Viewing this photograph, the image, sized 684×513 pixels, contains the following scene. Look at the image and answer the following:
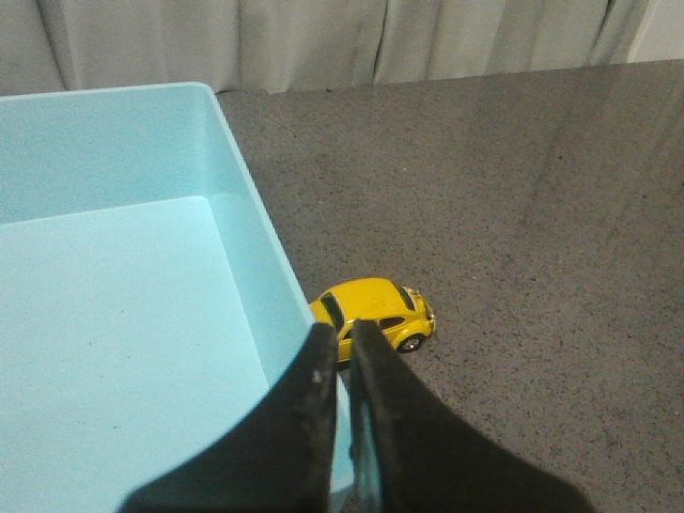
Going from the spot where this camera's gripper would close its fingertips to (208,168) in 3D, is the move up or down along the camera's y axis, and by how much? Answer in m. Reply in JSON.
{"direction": "up", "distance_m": 0.086}

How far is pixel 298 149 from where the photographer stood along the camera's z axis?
544 millimetres

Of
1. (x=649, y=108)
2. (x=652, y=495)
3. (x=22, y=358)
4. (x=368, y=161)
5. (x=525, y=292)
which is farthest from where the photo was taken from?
(x=649, y=108)

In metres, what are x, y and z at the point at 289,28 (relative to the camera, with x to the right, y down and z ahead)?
(-0.060, -0.230, 0.590)

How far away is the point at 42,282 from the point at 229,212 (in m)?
0.14

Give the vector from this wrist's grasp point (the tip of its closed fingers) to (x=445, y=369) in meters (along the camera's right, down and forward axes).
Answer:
(0.067, 0.055, 0.229)

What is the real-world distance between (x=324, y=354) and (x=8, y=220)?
39.9cm

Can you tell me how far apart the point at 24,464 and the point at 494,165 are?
0.47 m

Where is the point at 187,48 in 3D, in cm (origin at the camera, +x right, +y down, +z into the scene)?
(-16.8, -20.2, 57.4)

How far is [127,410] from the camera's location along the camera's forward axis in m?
0.30

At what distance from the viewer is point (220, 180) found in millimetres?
378

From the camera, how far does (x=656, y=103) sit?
2.310 feet

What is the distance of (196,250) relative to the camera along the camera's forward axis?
403mm

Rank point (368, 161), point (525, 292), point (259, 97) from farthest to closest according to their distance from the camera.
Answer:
point (259, 97), point (368, 161), point (525, 292)

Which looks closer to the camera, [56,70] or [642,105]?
[56,70]

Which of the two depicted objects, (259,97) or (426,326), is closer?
(426,326)

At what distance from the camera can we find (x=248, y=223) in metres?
0.31

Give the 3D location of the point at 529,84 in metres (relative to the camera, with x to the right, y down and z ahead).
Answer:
(0.253, -0.204, 0.720)

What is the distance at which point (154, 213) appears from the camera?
0.43m

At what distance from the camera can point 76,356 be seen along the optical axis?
0.33 meters

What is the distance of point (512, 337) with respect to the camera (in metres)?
0.37

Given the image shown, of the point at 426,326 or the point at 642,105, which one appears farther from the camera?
the point at 642,105

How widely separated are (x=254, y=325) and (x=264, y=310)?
0.04 m

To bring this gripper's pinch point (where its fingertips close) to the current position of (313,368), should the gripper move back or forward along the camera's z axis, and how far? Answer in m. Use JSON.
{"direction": "back", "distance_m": 0.027}

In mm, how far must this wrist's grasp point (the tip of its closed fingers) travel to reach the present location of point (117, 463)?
219

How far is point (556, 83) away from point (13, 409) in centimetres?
71.0

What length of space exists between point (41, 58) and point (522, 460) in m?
0.61
